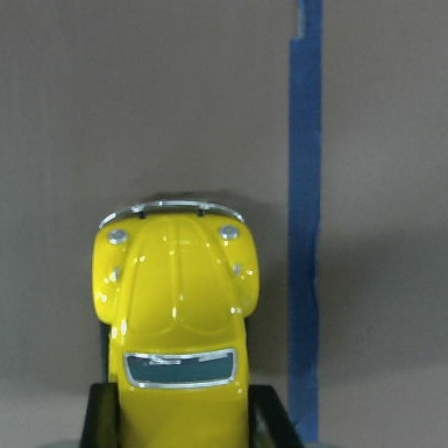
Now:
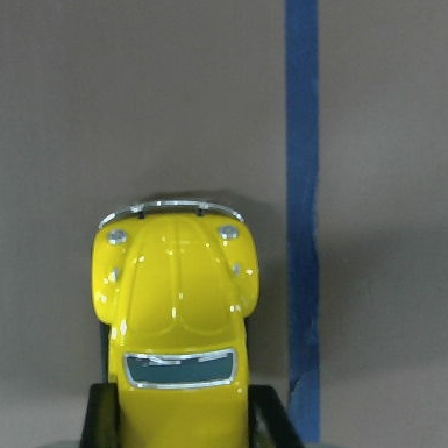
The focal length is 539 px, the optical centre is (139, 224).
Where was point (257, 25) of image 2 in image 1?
[268, 168]
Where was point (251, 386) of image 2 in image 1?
on the gripper
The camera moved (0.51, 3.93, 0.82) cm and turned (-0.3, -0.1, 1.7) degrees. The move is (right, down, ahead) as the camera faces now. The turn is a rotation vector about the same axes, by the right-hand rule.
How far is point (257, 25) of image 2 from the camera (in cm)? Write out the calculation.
In image 1: (268, 168)
Lens distortion: small
Without the rotation = (268, 168) rotated by (0.3, 0.1, -1.7) degrees = (267, 161)
Disparity in y = 161 - 25 = 136 px
Pixels from centre = 161 - 224 = -63 px
Depth = (focal length × move down - pixels from centre × move ahead) / disparity = (539 × 3.93 - (-63) × 0.82) / 136 = (2118.27 - (-51.66)) / 136 = 2169.93 / 136 = 16.0 cm
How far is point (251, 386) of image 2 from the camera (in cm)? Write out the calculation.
In image 1: it moves with the camera, so can't triangulate
Depth by eye ≈ 15.3 cm
